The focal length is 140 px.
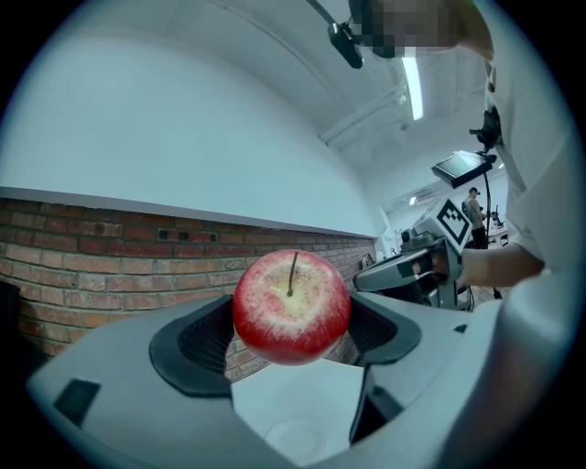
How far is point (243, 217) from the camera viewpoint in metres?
0.518

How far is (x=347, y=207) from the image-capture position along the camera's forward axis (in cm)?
153.2

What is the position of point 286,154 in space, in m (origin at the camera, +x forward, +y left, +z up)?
(0.885, 0.041, 0.540)

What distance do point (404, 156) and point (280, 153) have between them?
333.1 centimetres

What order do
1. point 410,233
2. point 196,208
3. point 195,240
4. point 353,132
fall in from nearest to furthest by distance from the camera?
1. point 410,233
2. point 196,208
3. point 195,240
4. point 353,132

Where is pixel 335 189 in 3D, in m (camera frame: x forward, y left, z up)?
(1.418, -0.471, 0.462)

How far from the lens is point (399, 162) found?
8.218 feet

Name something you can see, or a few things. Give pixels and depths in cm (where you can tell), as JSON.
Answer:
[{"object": "apple", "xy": [290, 307], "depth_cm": 6.3}, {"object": "plate", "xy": [297, 441]}]

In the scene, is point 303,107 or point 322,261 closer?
point 322,261

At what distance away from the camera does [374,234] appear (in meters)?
2.476

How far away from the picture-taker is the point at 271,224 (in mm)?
672

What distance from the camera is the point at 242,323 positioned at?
2.41 inches

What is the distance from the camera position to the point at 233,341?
44.4 centimetres

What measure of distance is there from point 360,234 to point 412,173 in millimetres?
2349

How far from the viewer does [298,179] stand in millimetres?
899

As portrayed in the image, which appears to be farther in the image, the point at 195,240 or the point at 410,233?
the point at 195,240

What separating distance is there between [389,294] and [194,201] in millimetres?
543

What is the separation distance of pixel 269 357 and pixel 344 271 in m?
1.401
